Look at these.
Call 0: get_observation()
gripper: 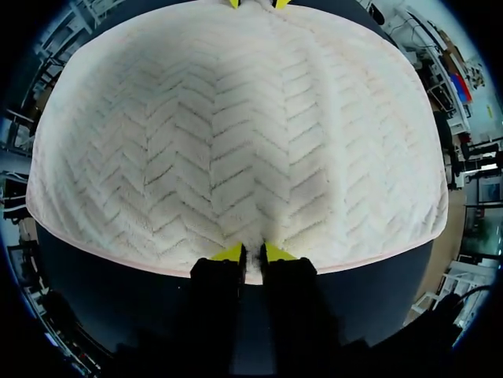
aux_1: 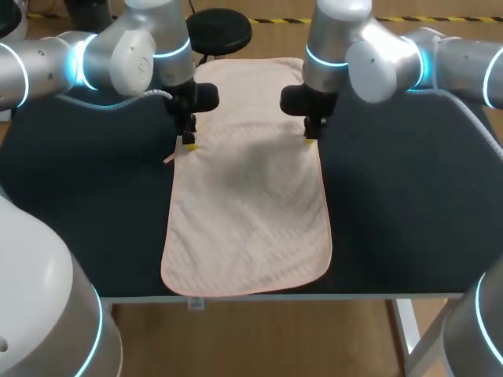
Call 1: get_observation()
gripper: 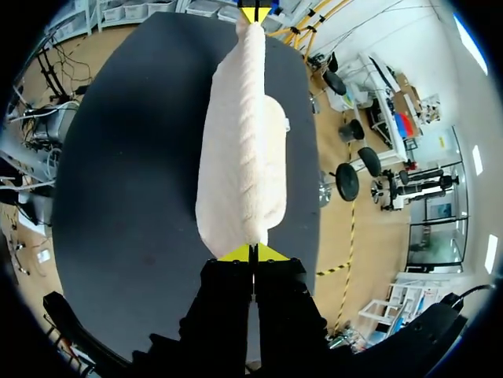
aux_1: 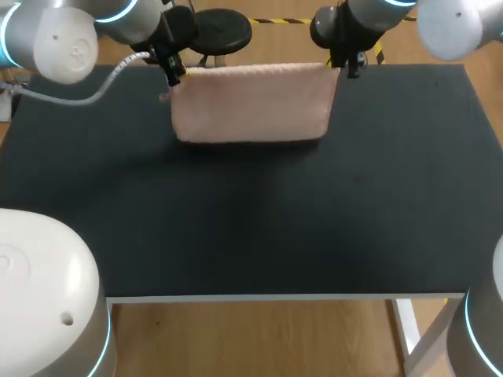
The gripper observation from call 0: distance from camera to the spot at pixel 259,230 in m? 0.113
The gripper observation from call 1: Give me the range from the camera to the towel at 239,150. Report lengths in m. 0.135
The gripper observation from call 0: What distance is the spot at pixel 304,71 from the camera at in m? 0.124
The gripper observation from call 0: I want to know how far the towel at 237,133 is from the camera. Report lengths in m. 0.116
